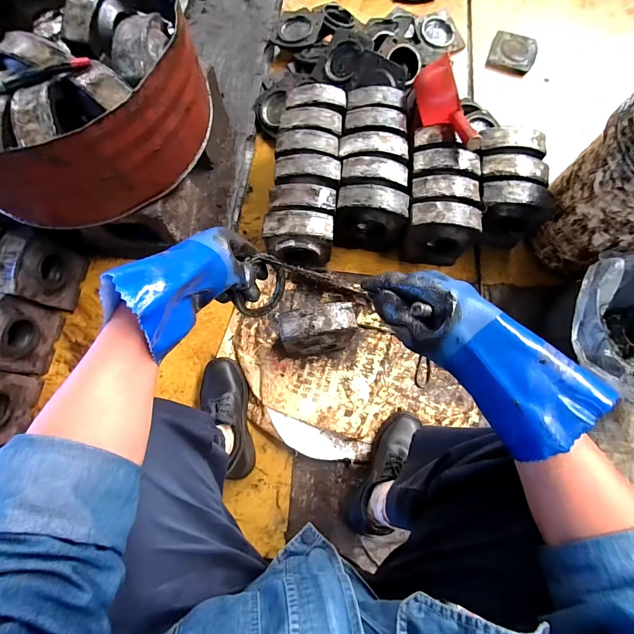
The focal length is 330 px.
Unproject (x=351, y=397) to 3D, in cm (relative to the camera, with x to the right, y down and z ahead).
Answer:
(8.0, 18.7, 76.3)

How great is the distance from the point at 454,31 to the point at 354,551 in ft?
4.864

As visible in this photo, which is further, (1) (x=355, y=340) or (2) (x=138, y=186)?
(1) (x=355, y=340)

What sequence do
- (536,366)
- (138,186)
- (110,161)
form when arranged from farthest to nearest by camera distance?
(138,186) > (110,161) > (536,366)

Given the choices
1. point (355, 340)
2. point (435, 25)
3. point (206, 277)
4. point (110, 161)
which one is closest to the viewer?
point (206, 277)

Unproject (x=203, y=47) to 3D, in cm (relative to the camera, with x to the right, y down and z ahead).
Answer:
(-35.6, -84.2, 102.5)

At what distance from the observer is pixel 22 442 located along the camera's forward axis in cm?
23.2

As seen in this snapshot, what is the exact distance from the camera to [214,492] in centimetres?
40.3

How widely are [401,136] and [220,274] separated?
666 mm

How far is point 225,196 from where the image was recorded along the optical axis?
2.905 ft

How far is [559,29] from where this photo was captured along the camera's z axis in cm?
104.3

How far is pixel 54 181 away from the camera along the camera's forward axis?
1.821 feet

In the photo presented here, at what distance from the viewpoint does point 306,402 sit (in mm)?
763

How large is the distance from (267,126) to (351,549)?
1096 mm

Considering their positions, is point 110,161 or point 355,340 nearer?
point 110,161

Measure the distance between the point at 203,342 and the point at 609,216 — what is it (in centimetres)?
92.1

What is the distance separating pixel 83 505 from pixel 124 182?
0.568 metres

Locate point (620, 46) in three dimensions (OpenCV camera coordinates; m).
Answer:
(0.942, -0.840, 1.018)

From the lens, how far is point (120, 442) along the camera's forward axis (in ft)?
0.866

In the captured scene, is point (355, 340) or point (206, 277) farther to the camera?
point (355, 340)

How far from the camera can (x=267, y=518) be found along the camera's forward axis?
27.34 inches

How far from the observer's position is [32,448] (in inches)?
9.00

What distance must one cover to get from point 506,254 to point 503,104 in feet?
1.693
